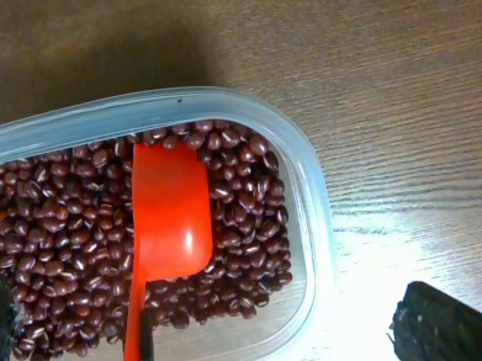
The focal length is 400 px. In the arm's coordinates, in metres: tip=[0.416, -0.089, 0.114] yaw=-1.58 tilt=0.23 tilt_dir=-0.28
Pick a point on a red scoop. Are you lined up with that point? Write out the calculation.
Red scoop: pixel (171, 208)
Going straight down, the gripper lands at: (202, 214)
Offset right in the picture ≈ -0.011 m
Offset up in the picture ≈ 0.004 m
Picture right, in the arm's axes = (cos(yaw), sin(yaw)) = (cos(-1.58), sin(-1.58)) = (-0.009, -1.000)
Picture up, in the arm's axes = (-sin(yaw), cos(yaw)) = (1.000, -0.009)
Move = offset right × picture right + offset up × picture up = -0.011 × (-0.009, -1.000) + 0.004 × (1.000, -0.009) = (0.004, 0.011) m
New position = tip + move = (0.416, -0.089) + (0.004, 0.011) = (0.420, -0.078) m
Length of the move = √(0.004² + 0.011²) = 0.012 m
Lined up (within 0.02 m)? 0.012 < 0.02, so yes
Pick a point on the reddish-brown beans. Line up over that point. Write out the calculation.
Reddish-brown beans: pixel (42, 227)
Going straight down, the gripper lands at: (202, 214)
Offset right in the picture ≈ -0.065 m
Offset up in the picture ≈ -0.011 m
Picture right, in the arm's axes = (cos(yaw), sin(yaw)) = (cos(-1.58), sin(-1.58)) = (-0.009, -1.000)
Picture up, in the arm's axes = (-sin(yaw), cos(yaw)) = (1.000, -0.009)
Move = offset right × picture right + offset up × picture up = -0.065 × (-0.009, -1.000) + (-0.011) × (1.000, -0.009) = (-0.010, 0.065) m
New position = tip + move = (0.416, -0.089) + (-0.010, 0.065) = (0.406, -0.024) m
Length of the move = √((-0.010)² + 0.065²) = 0.066 m
Lined up already (within 0.02 m)? 0.066 ≥ 0.02, so no
